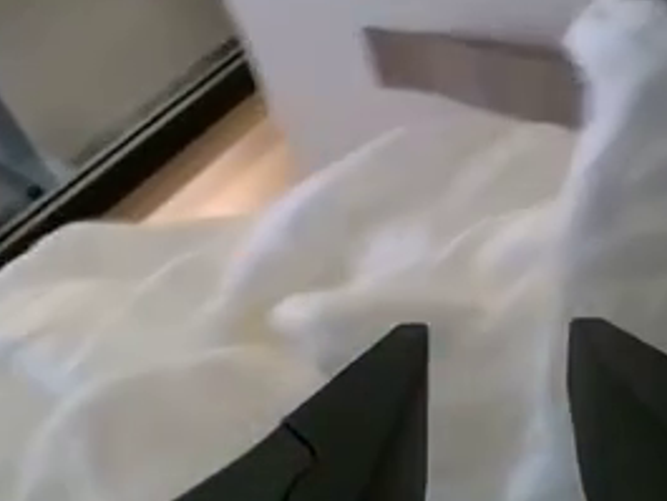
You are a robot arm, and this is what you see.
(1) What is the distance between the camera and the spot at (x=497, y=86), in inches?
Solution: Around 10.3 in.
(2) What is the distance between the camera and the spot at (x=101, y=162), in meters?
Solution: Around 0.477 m.
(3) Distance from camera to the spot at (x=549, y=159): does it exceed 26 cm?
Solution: No.
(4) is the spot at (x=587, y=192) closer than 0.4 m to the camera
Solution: Yes.
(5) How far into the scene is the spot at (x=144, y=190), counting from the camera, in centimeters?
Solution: Around 47.0 cm.
